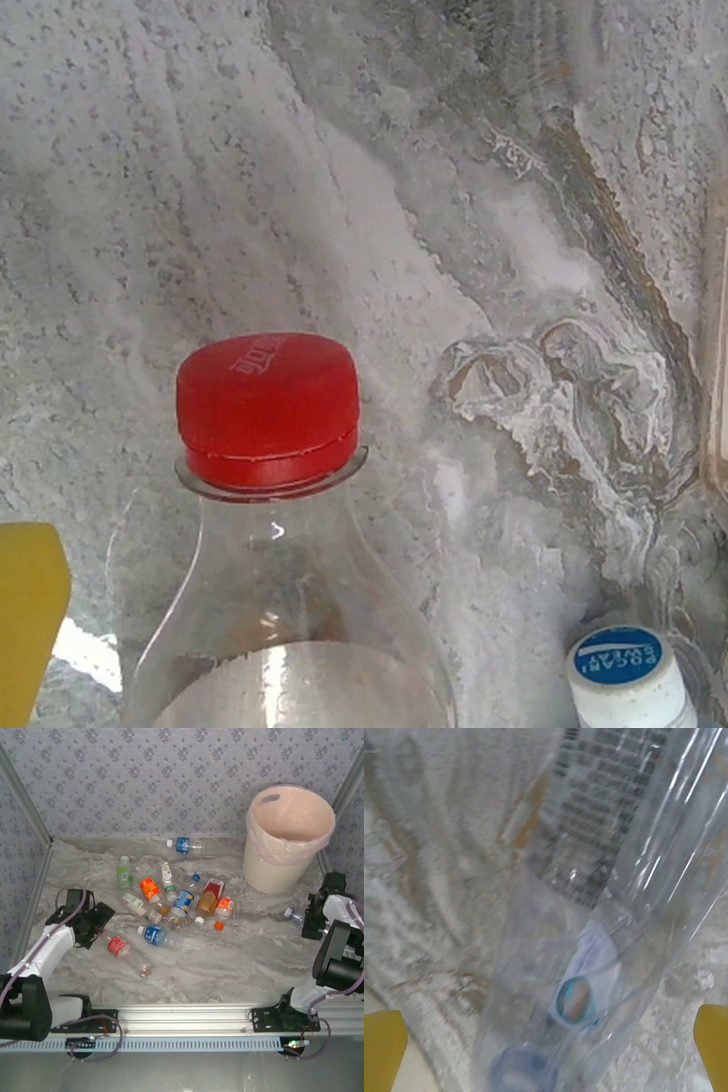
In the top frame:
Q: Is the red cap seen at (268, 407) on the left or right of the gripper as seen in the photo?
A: Left.
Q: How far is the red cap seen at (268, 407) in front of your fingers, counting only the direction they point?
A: Around 0.020 m.
